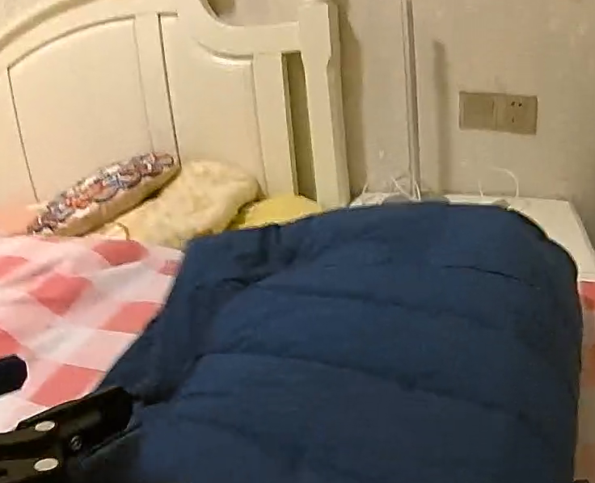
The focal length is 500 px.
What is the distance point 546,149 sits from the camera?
0.99 metres

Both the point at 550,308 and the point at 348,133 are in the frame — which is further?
the point at 348,133

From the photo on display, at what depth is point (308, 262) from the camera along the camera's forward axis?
0.935ft

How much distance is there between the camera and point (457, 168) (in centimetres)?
107.6

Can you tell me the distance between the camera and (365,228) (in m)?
0.31

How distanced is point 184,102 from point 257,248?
3.213 ft

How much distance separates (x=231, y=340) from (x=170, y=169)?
3.093 ft

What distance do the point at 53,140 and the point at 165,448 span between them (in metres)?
1.42

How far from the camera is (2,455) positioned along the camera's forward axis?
0.12 m

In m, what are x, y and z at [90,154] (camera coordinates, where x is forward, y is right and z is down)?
(1.320, -0.588, -0.269)

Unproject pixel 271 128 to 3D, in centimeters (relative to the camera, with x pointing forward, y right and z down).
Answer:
(114.2, -6.6, -26.4)

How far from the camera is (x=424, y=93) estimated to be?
3.403 feet

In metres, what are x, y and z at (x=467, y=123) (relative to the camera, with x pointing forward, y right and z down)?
(1.030, 0.357, -0.272)

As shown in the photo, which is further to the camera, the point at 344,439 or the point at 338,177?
the point at 338,177

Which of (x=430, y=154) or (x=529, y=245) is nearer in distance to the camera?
(x=529, y=245)

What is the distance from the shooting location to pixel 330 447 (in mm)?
150

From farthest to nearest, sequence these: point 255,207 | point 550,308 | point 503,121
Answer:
point 255,207 → point 503,121 → point 550,308

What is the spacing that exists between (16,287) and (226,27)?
2.588ft

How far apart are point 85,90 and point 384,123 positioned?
80.3 cm

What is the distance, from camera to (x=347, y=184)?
1.15 m

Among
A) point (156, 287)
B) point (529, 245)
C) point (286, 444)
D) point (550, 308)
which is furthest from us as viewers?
point (156, 287)

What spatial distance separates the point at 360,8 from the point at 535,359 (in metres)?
0.99

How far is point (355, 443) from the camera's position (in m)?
0.15
